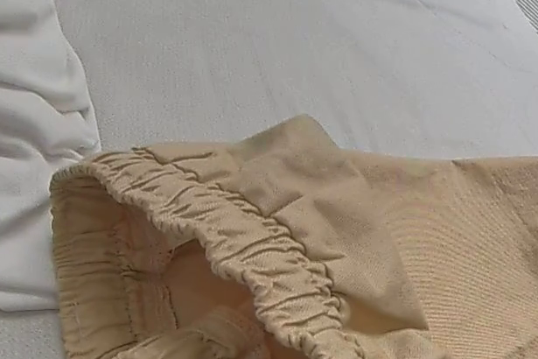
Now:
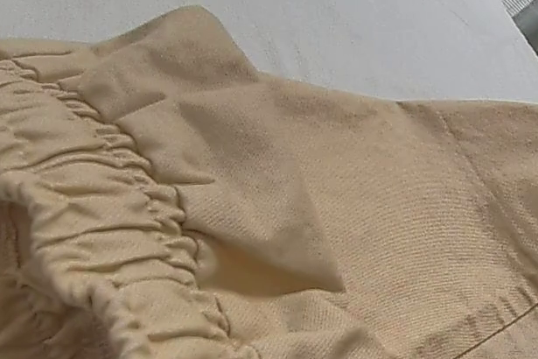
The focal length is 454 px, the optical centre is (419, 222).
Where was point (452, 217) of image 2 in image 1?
[503, 264]
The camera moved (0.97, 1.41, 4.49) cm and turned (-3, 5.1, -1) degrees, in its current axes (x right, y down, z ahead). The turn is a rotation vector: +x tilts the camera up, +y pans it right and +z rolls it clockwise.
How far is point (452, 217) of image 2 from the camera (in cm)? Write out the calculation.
Same point in image 1: (503, 264)
Lens distortion: small
Without the rotation = (503, 264) rotated by (3, -5.1, 1) degrees = (461, 241)
Parallax in y = 241 - 217 = 24 px
Pixels from centre = 241 - 222 = 19 px
Depth = (focal length × move down - pixels from centre × move ahead) / parallax = (454 × 1.41 - 19 × 4.49) / 24 = (640.14 - 85.31) / 24 = 554.83 / 24 = 23.1 cm
